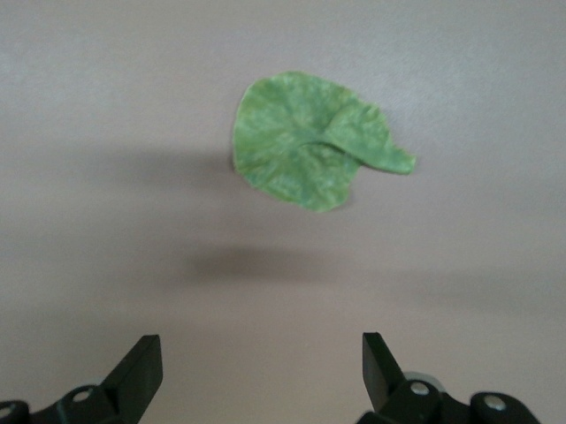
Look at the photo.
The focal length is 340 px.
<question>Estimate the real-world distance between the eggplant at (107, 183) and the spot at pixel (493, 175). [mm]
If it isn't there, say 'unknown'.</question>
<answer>unknown</answer>
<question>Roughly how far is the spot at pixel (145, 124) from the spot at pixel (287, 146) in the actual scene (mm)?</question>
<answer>120</answer>
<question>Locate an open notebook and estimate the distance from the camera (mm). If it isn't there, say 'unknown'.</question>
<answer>unknown</answer>
